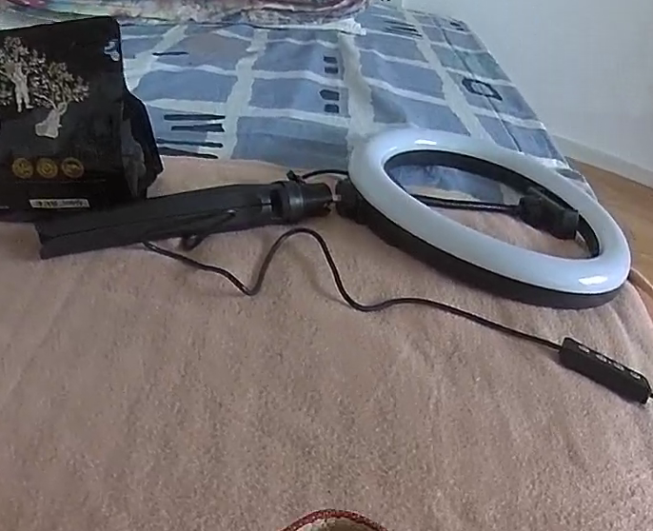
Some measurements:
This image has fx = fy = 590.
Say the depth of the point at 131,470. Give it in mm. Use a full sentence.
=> From the lens, the point at 131,470 is about 248 mm away.
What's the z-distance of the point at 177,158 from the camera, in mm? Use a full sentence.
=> From the lens, the point at 177,158 is about 491 mm away.
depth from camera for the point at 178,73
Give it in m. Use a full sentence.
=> The point at 178,73 has a depth from the camera of 0.747 m.
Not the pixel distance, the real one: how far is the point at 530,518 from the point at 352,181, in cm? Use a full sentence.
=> The estimated distance from the point at 352,181 to the point at 530,518 is 28.6 cm.
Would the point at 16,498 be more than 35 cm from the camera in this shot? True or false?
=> false
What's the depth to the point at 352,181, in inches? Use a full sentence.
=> The range from the camera to the point at 352,181 is 18.2 in.
